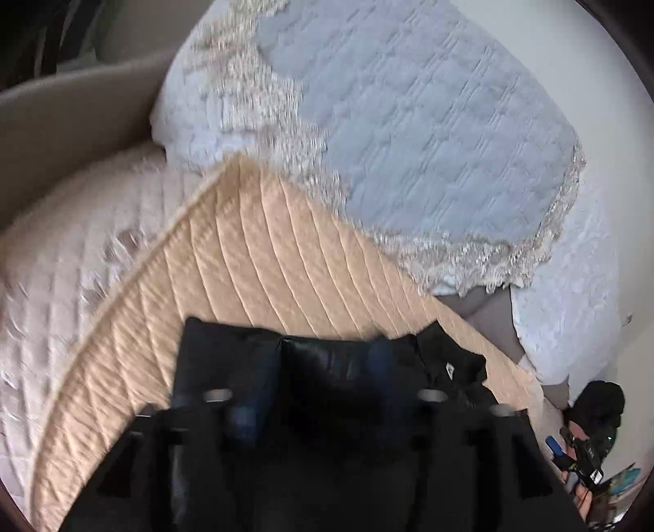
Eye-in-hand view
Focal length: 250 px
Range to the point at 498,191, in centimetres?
28.4 cm
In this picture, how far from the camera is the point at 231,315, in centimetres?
19.5 cm
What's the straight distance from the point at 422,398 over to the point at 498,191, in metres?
0.350 m
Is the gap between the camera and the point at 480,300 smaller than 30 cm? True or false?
false
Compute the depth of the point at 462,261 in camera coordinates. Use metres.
0.337 m
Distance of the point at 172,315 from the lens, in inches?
6.4 in
